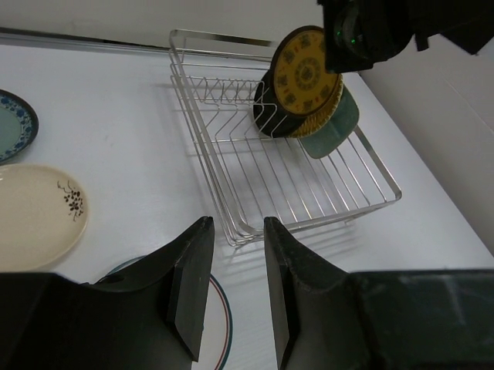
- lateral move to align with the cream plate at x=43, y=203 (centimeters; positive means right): -26.6
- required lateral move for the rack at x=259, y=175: right
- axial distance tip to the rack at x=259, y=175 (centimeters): 29.1
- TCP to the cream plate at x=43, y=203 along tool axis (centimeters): 15.3
